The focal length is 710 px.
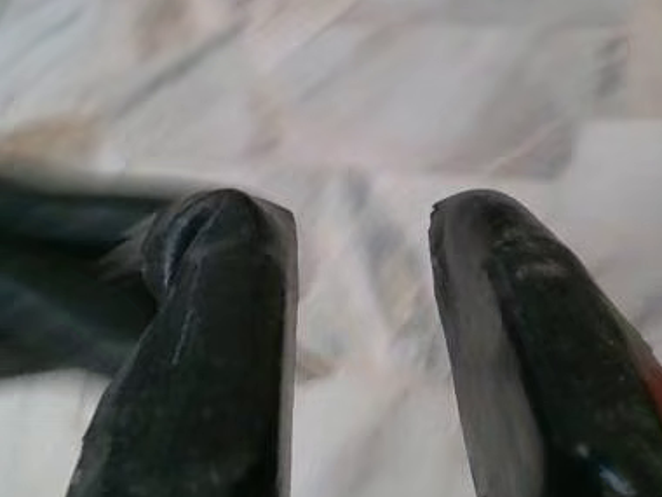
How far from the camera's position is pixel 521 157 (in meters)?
1.032

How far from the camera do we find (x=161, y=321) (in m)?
0.069

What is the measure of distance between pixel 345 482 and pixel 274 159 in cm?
52.1

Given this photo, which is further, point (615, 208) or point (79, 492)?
point (615, 208)

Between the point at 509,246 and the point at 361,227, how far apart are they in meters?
0.976

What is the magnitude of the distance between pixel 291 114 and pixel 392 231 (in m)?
0.311

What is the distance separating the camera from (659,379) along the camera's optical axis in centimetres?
6.2

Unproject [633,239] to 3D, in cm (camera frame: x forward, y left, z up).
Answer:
(93.4, -40.4, 1.2)

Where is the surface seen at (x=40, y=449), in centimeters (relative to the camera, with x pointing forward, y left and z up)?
(101.4, 40.2, -27.5)

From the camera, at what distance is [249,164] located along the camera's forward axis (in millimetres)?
1172

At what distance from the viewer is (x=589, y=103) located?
104.6 centimetres

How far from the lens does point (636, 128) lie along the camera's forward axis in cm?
100.6

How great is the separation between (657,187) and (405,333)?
40.4 centimetres

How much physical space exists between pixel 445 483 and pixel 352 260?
327mm

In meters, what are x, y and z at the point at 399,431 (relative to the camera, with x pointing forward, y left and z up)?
(0.903, -0.086, -0.226)

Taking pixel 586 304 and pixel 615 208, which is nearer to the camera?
pixel 586 304

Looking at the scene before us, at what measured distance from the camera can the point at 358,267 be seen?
1022 mm

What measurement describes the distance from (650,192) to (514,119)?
228 mm

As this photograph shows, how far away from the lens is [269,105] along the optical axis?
122.9 centimetres

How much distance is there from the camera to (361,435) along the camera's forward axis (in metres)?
0.913
